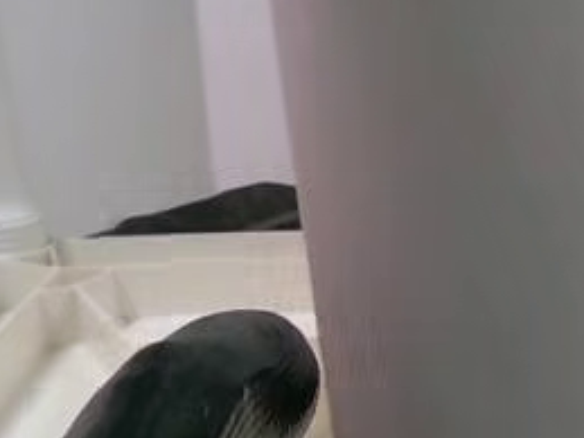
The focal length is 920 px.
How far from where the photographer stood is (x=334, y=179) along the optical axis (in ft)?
0.23

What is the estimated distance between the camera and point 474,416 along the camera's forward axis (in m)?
0.07

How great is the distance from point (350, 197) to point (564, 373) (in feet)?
0.07

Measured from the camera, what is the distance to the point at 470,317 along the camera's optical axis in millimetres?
64

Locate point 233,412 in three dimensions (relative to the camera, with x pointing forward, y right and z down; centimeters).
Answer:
(7.7, -0.5, 1.6)

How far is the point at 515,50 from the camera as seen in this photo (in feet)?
0.20

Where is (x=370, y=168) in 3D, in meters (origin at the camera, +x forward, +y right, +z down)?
(0.067, 0.006, -0.004)

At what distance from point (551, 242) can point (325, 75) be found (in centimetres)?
2.1

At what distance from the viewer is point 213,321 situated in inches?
3.57

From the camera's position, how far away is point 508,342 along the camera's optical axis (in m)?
0.06

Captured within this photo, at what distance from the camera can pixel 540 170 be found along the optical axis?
6.0 centimetres

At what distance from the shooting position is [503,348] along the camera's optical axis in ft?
0.21

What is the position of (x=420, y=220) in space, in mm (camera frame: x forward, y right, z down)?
(65, 9, 0)

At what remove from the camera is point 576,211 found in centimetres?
6.0
